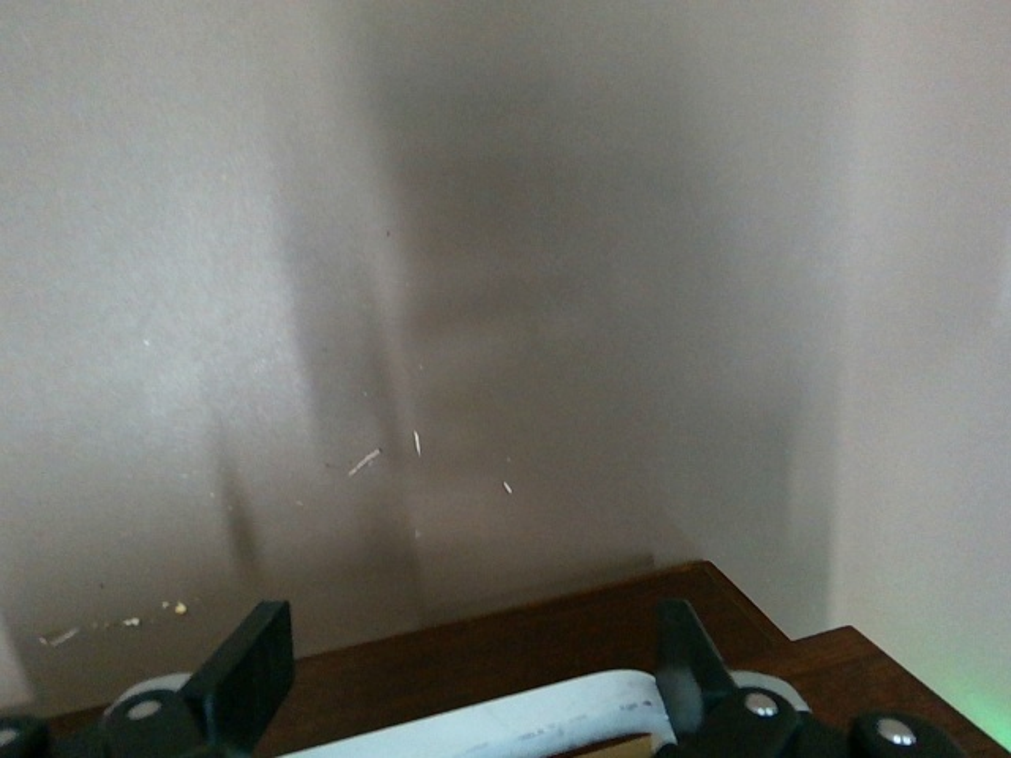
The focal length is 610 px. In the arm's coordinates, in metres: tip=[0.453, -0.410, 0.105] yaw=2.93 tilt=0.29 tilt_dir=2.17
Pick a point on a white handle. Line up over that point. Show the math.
White handle: pixel (522, 724)
Going straight down, the gripper lands at: (432, 455)
Gap right in the picture ≈ 0.006 m
Gap up in the picture ≈ -0.006 m
Picture right, in the arm's axes = (cos(yaw), sin(yaw)) = (cos(2.93), sin(2.93)) = (-0.978, 0.210)
Picture up, in the arm's axes = (-sin(yaw), cos(yaw)) = (-0.210, -0.978)
Move = gap right × picture right + gap up × picture up = 0.006 × (-0.978, 0.210) + (-0.006) × (-0.210, -0.978) = (-0.005, 0.007) m
Goal = tip + move = (0.453, -0.410) + (-0.005, 0.007) = (0.448, -0.403) m
Distance to move = √((-0.005)² + 0.007²) = 0.009 m
Lined up before the move (within 0.02 m)? 0.009 < 0.02, so yes
